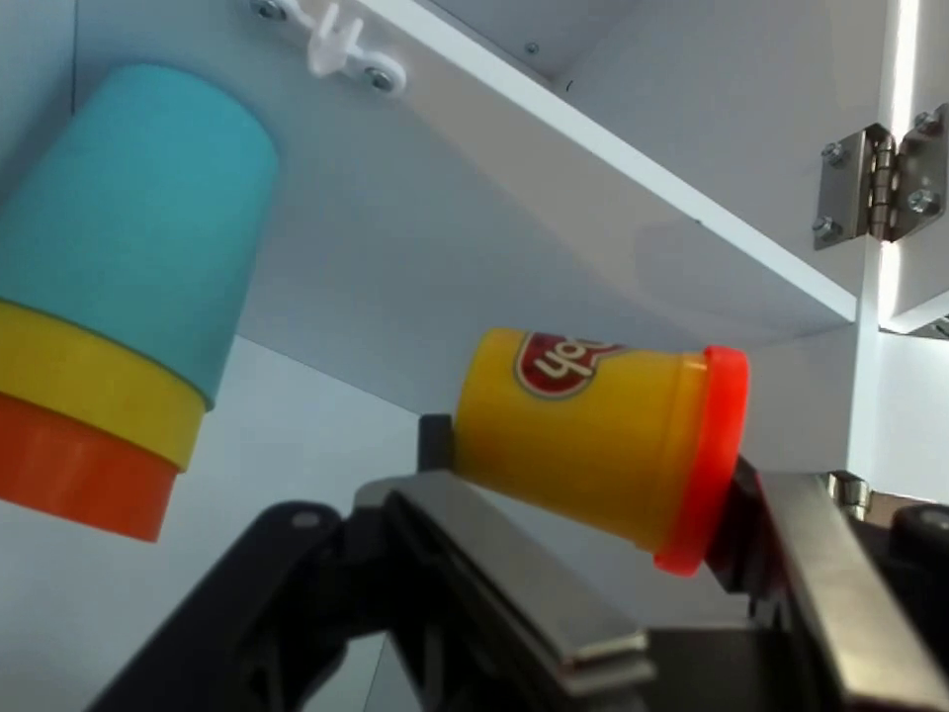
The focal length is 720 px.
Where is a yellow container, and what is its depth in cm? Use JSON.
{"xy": [568, 435], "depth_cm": 14.5}
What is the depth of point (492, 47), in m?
0.541
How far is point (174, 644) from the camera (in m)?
0.083
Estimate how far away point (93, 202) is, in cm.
18.1
